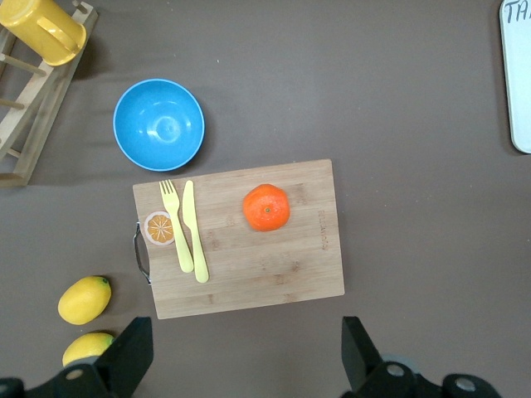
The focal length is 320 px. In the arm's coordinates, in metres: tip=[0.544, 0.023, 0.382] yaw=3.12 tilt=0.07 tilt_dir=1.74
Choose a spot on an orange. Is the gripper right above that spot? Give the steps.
Orange: at (266, 205)
Where the gripper would land: (258, 210)
Error right in the image ≈ 0.013 m
Error up in the image ≈ 0.008 m
Image right, in the arm's axes = (cos(yaw), sin(yaw)) = (cos(3.12), sin(3.12)) = (-1.000, 0.022)
Image up, in the arm's axes = (-sin(yaw), cos(yaw)) = (-0.022, -1.000)
Move = error right × image right + error up × image up = 0.013 × (-1.000, 0.022) + 0.008 × (-0.022, -1.000) = (-0.013, -0.008) m
Goal = tip + move = (0.544, 0.023) + (-0.013, -0.008) = (0.531, 0.015) m
Distance to move = √((-0.013)² + (-0.008)²) = 0.015 m
Lined up (within 0.02 m)? 0.015 < 0.02, so yes
